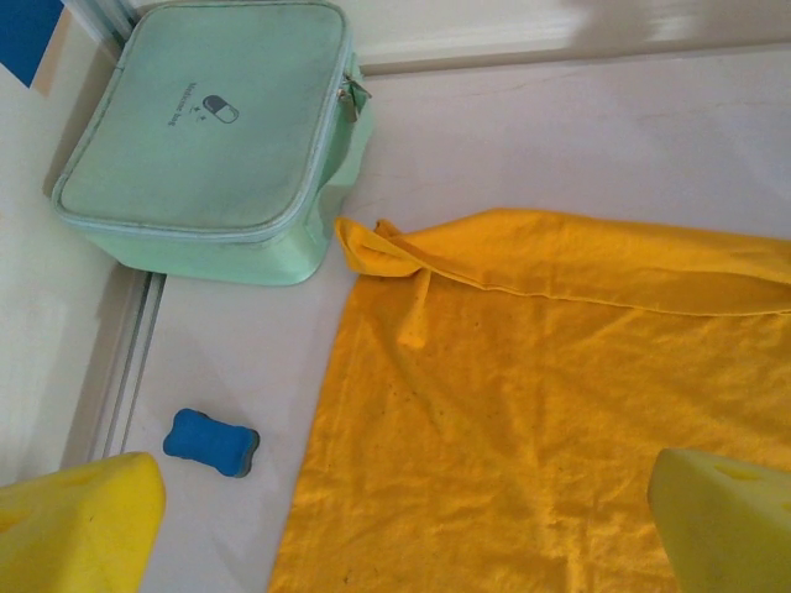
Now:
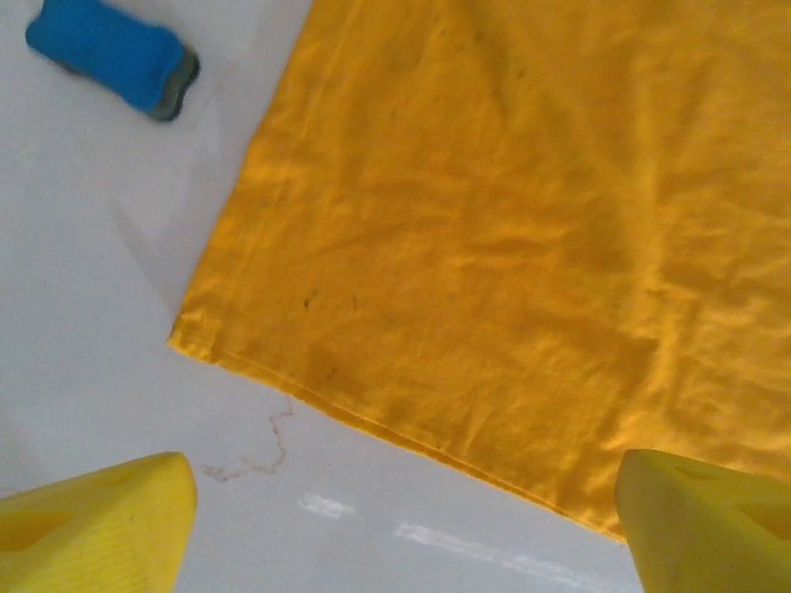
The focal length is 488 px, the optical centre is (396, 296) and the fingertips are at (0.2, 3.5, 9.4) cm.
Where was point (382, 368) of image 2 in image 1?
out of view
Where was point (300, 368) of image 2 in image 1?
out of view
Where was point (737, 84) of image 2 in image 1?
[560, 389]
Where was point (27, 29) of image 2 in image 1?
[163, 444]
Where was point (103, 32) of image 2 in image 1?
[207, 436]
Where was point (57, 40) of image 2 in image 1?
[181, 446]
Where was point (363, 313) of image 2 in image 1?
[383, 578]
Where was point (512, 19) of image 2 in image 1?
[429, 385]
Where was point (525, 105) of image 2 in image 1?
[449, 427]
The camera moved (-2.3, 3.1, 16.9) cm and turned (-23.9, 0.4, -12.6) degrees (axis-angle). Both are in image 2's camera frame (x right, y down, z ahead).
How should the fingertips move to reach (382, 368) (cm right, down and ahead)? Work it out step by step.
Same point in image 1: out of view, so can't triangulate
Depth ≈ 21.8 cm
Right of the camera = (x - centre x) · depth / focal length = (382 - 396) · 21.8 / 488 = -0.6 cm
Down from the camera = (y - centre y) · depth / focal length = (368 - 296) · 21.8 / 488 = 3.2 cm
From the fingertips = (right, down, depth) - fingertips = (-0.6, 3.2, 21.8) - (0.2, 3.5, 9.4) = (-0.8, -0.3, 12.4) cm
Would closing now pinch that exact spot? no
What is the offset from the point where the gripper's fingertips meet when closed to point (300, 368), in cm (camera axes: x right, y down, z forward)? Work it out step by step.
Same point in image 1: out of view, so can't triangulate
Depth ≈ 22.2 cm
Right of the camera = (x - centre x) · depth / focal length = (300 - 396) · 22.2 / 488 = -4.4 cm
Down from the camera = (y - centre y) · depth / focal length = (368 - 296) · 22.2 / 488 = 3.3 cm
From the fingertips = (right, down, depth) - fingertips = (-4.4, 3.3, 22.2) - (0.2, 3.5, 9.4) = (-4.6, -0.2, 12.8) cm
Would closing now pinch that exact spot? no
